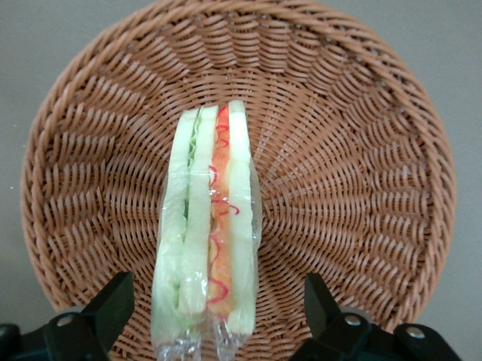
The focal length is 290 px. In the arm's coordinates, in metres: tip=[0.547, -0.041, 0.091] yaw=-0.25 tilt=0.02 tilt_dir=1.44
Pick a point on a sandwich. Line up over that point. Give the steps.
Sandwich: pixel (207, 226)
Going straight down, the gripper lands at: (221, 277)
Error right in the picture ≈ -0.006 m
Error up in the picture ≈ 0.032 m
Picture right, in the arm's axes = (cos(yaw), sin(yaw)) = (cos(-0.25), sin(-0.25)) = (0.969, -0.247)
Picture up, in the arm's axes = (-sin(yaw), cos(yaw)) = (0.247, 0.969)
Move = error right · picture right + error up · picture up = -0.006 · (0.969, -0.247) + 0.032 · (0.247, 0.969) = (0.002, 0.032) m
Target = tip + move = (0.547, -0.041) + (0.002, 0.032) = (0.549, -0.009) m
Distance to move = √(0.002² + 0.032²) = 0.032 m
Lined up already (within 0.02 m)? 0.032 ≥ 0.02, so no
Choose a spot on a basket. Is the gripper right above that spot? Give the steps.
Basket: pixel (361, 150)
Going straight down, the gripper lands at: (221, 277)
Error right in the picture ≈ 0.108 m
Error up in the picture ≈ 0.068 m
Picture right, in the arm's axes = (cos(yaw), sin(yaw)) = (cos(-0.25), sin(-0.25)) = (0.969, -0.247)
Picture up, in the arm's axes = (-sin(yaw), cos(yaw)) = (0.247, 0.969)
Move = error right · picture right + error up · picture up = 0.108 · (0.969, -0.247) + 0.068 · (0.247, 0.969) = (0.121, 0.039) m
Target = tip + move = (0.547, -0.041) + (0.121, 0.039) = (0.668, -0.002) m
Distance to move = √(0.121² + 0.039²) = 0.127 m
Lined up (within 0.02 m)? 0.127 ≥ 0.02, so no
